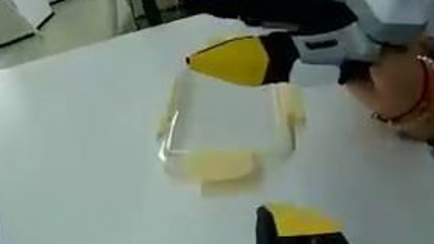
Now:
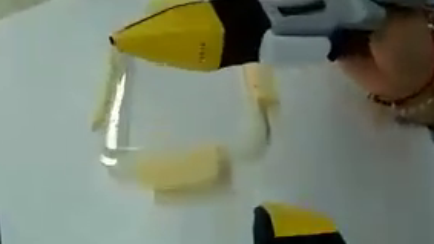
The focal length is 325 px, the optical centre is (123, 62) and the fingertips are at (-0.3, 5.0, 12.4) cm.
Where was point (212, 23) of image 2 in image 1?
[259, 53]
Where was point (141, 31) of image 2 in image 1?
[209, 55]
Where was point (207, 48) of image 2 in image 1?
[256, 70]
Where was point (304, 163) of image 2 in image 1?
[320, 166]
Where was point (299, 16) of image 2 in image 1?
[320, 49]
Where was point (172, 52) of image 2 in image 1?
[230, 72]
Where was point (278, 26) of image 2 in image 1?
[305, 57]
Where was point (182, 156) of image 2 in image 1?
[223, 158]
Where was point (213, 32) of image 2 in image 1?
[260, 60]
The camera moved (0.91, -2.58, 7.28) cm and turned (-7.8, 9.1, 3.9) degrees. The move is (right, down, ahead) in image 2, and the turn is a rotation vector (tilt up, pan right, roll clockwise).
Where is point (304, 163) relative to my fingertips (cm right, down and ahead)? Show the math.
Match in image 1: (320, 166)
Lens distortion: large, but it mostly cancels out here
Corrected for the turn = (320, 166) rotated by (7.8, -9.1, -3.9) degrees = (255, 103)
Parallax in y = 103 - 163 = -60 px
Pixels from centre = 103 - 62 = 41 px
Depth = (focal length × move down - pixels from centre × move ahead) / parallax = (325 × (-2.58) - 41 × 7.28) / (-60) = (-838.5 - 298.48) / (-60) = -1136.98 / (-60) = 18.9 cm
Right of the camera ≈ 12.3 cm
Down from the camera ≈ 6.9 cm
From the fingertips = (right, down, depth) - fingertips = (12.3, 6.9, 18.9) - (-0.3, 5.0, 12.4) = (12.6, 1.9, 6.5) cm
Between the fingers? no
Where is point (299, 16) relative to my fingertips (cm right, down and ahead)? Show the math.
Match in image 1: (320, 49)
Lens distortion: too large to triangulate
Depth by eye ≈ 13.6 cm
Right of the camera ≈ 8.3 cm
Down from the camera ≈ -2.2 cm
From the fingertips = (right, down, depth) - fingertips = (8.3, -2.2, 13.6) - (-0.3, 5.0, 12.4) = (8.6, -7.2, 1.2) cm
Between the fingers? no
